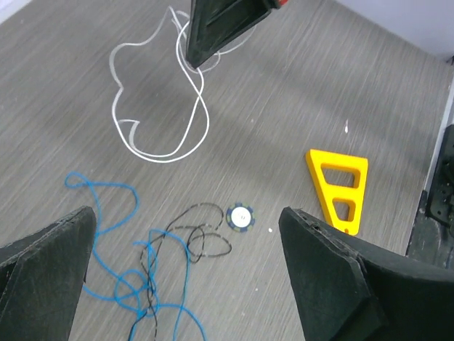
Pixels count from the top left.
Operator: From the camera's viewpoint, would 'go right of the poker chip located at column 240, row 212' be a good hint for finding the yellow triangle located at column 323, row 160? Answer in JSON.
Robot: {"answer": "yes"}
Operator: If x increases rightward in the image, is the image x of the yellow triangle minus the image x of the poker chip located at column 240, row 212 negative or positive? Answer in JSON.
Robot: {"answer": "positive"}
